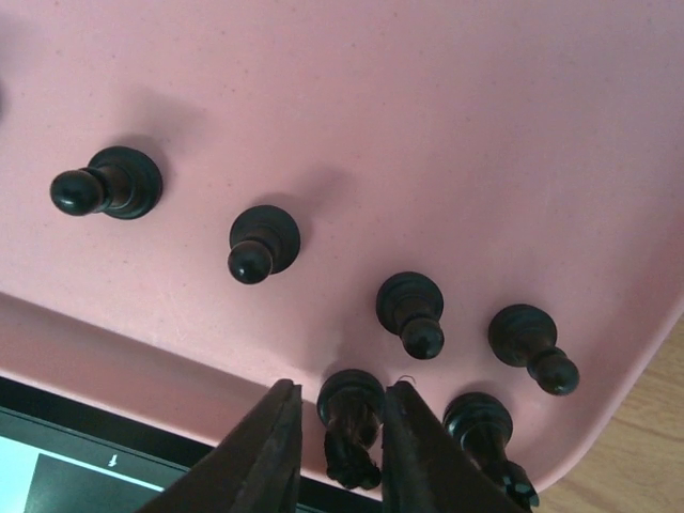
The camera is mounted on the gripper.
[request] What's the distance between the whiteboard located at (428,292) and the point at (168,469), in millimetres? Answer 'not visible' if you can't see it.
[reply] not visible
